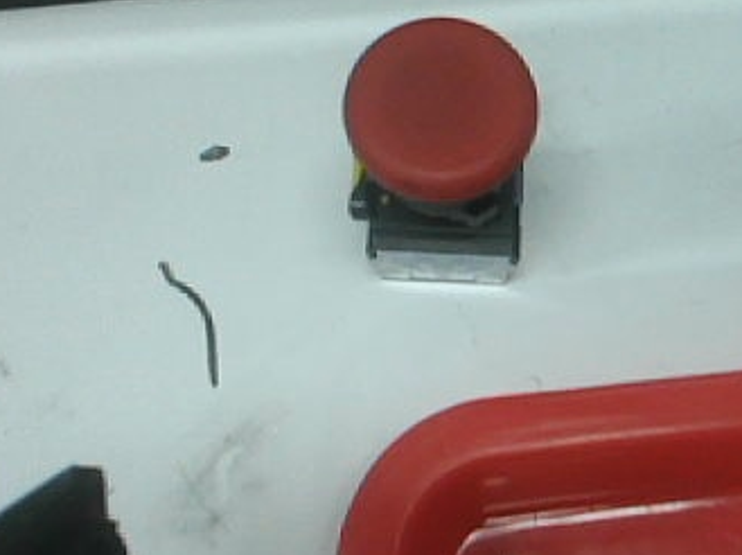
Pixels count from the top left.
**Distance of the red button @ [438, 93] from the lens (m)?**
0.216

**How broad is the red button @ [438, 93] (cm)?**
3.7

